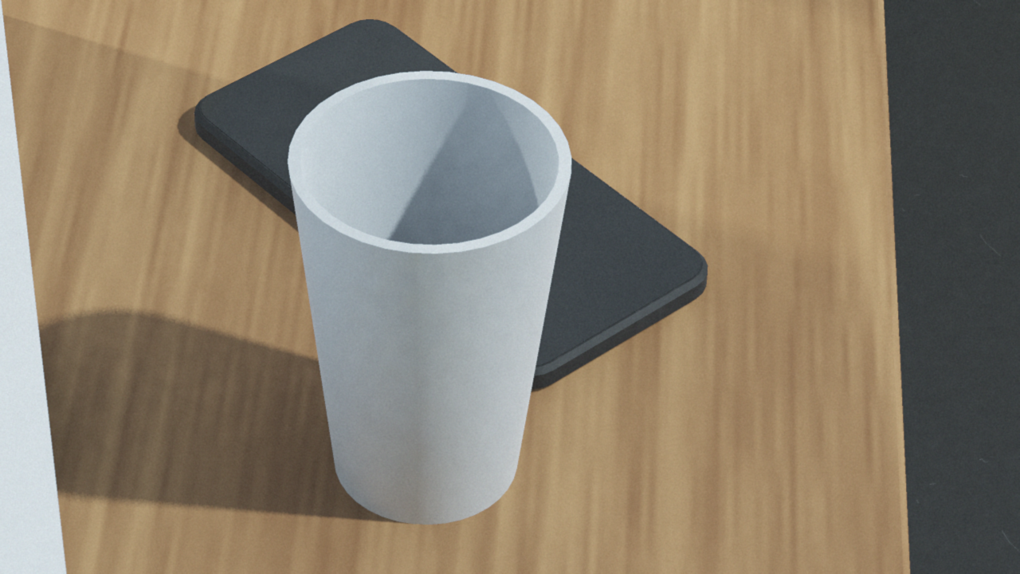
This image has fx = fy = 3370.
Question: The cup @ 428,311 is how far from the camera in mm? Just the number.
Answer: 807

Question: Quick check: how far is the cup @ 428,311 from point 158,564 in mm? Just the number.
Answer: 106

Question: How much extra depth does point 359,41 have over point 158,564 in mm? Just the number.
Answer: 149

